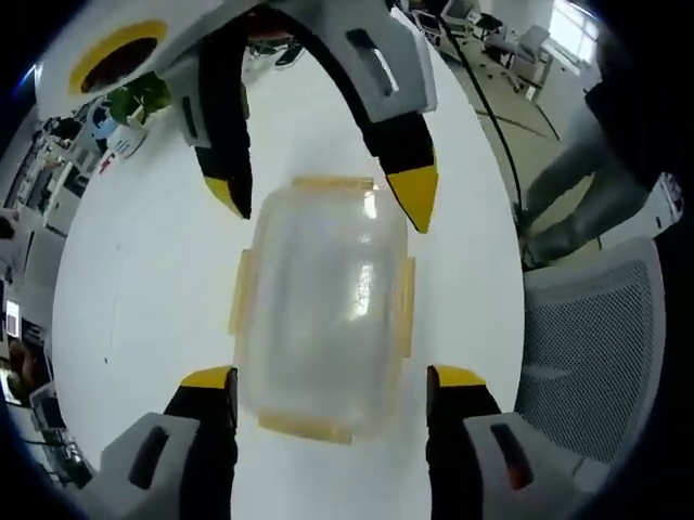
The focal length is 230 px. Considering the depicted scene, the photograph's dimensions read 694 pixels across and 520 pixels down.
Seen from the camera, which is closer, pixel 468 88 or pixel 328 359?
pixel 328 359

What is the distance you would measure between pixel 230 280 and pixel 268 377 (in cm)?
11.0

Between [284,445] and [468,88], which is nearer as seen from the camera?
[284,445]

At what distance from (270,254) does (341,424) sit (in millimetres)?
182

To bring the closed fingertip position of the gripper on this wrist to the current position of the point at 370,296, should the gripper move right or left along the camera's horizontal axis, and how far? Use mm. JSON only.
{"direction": "right", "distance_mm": 29}

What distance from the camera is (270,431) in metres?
0.175

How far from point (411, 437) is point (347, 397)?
0.251 feet

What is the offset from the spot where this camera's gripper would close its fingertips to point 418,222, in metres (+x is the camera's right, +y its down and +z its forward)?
(0.041, -0.070, -0.016)

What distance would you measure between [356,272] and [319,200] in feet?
0.290

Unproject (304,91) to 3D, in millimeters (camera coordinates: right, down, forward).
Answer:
(-67, -307, 324)

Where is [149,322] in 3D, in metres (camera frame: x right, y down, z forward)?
(-0.262, 0.081, 0.223)

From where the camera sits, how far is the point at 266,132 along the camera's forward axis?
29.5cm

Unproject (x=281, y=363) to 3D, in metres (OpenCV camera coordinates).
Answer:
(-0.056, 0.094, 0.196)

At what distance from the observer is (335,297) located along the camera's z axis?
210 millimetres

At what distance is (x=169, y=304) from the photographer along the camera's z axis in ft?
0.746

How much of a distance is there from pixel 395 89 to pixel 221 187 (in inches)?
4.43

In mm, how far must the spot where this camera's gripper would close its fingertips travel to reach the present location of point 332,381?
85

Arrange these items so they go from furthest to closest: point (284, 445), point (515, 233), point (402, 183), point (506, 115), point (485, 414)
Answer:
point (506, 115)
point (515, 233)
point (284, 445)
point (402, 183)
point (485, 414)

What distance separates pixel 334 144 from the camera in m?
0.270

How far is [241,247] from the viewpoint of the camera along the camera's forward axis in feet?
0.780

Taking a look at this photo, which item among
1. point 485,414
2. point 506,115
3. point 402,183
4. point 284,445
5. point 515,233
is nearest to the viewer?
point 485,414

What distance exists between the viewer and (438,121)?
272 millimetres

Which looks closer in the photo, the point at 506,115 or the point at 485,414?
the point at 485,414

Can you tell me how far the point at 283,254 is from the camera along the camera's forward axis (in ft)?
0.748

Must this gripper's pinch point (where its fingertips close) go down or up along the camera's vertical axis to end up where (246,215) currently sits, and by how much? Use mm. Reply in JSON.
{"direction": "up", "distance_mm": 83}

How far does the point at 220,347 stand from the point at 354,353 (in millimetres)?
139

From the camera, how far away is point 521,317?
183mm
